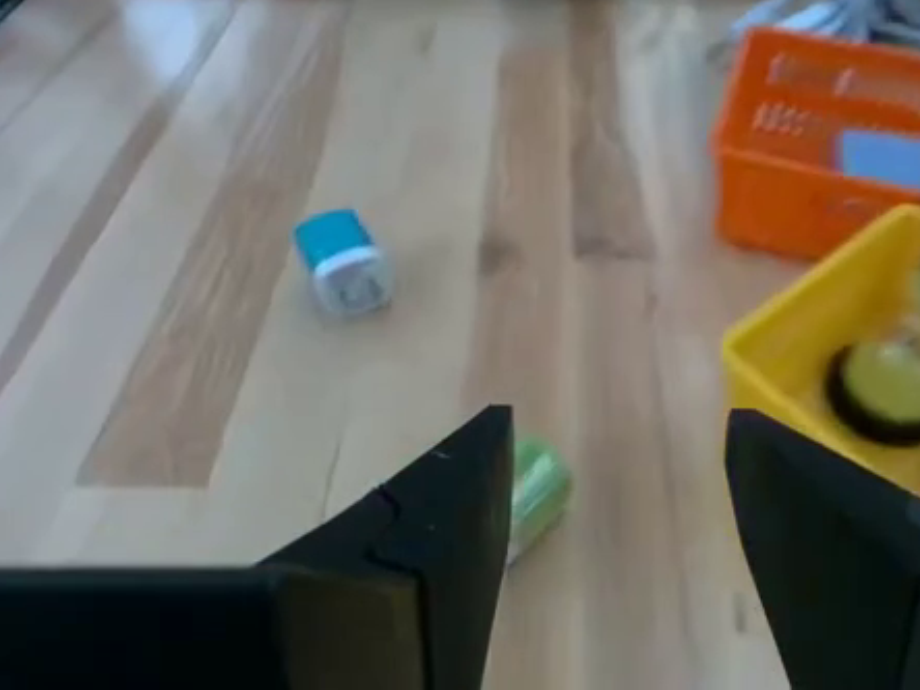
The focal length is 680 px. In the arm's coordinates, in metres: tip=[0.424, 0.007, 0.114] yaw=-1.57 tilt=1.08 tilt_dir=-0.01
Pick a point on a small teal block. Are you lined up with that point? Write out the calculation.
Small teal block: pixel (885, 158)
Where the gripper would land if lowered straight down: (582, 658)
Offset right in the picture ≈ 0.144 m
Offset up in the picture ≈ 0.209 m
Picture right, in the arm's axes = (cos(yaw), sin(yaw)) = (cos(-1.57), sin(-1.57)) = (0.001, -1.000)
Picture up, in the arm's axes = (-sin(yaw), cos(yaw)) = (1.000, 0.001)
Move = offset right · picture right + offset up · picture up = 0.144 · (0.001, -1.000) + 0.209 · (1.000, 0.001) = (0.209, -0.144) m
Goal = tip + move = (0.424, 0.007) + (0.209, -0.144) = (0.633, -0.137) m
Length of the move = √(0.209² + (-0.144)²) = 0.254 m
Lined up (within 0.02 m)? 0.254 ≥ 0.02, so no
